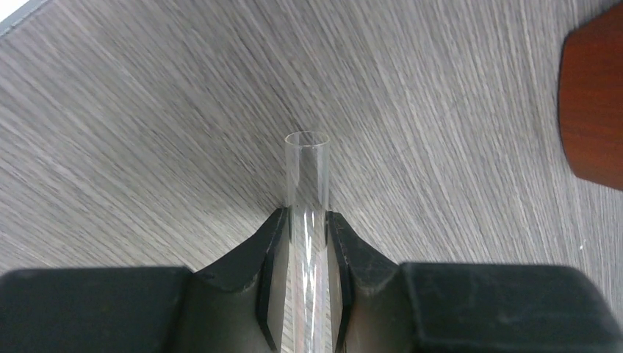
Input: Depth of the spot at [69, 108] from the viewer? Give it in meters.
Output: approx. 0.110m
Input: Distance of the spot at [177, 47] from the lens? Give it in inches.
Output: approx. 4.3in
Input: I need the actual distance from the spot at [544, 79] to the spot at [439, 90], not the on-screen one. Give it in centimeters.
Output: approx. 5.8cm
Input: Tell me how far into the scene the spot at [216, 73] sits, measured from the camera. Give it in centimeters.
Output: approx. 11.6cm
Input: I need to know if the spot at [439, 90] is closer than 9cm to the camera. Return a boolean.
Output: false
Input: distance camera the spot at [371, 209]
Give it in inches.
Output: approx. 6.5in
